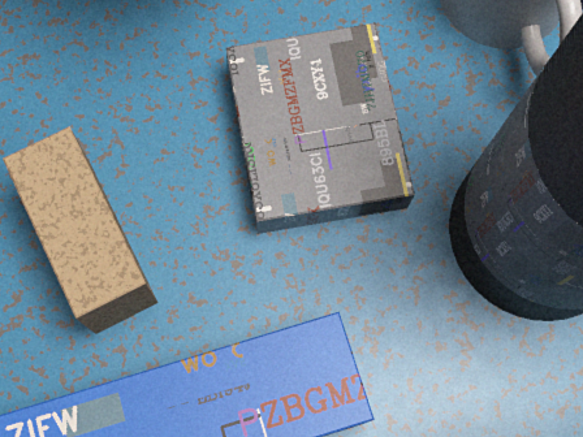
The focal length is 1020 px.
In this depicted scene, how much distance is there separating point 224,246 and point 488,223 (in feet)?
0.446

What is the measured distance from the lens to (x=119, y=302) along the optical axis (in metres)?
0.447

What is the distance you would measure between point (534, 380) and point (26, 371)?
239 millimetres

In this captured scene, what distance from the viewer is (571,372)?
19.35 inches

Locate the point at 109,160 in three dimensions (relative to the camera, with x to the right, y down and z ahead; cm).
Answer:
(-9.1, -2.9, 50.9)

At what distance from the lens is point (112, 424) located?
0.439 meters

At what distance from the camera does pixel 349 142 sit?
48.5cm

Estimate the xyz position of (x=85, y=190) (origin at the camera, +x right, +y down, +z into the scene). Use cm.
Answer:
(-9.1, -1.2, 44.6)

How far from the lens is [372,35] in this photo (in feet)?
1.633

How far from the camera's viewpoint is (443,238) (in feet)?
1.655

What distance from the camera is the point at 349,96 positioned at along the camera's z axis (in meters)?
0.490

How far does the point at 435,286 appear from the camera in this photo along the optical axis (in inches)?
19.64

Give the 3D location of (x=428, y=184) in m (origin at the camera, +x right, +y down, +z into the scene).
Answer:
(0.068, -0.017, 0.511)

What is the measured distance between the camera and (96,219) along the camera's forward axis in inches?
17.44
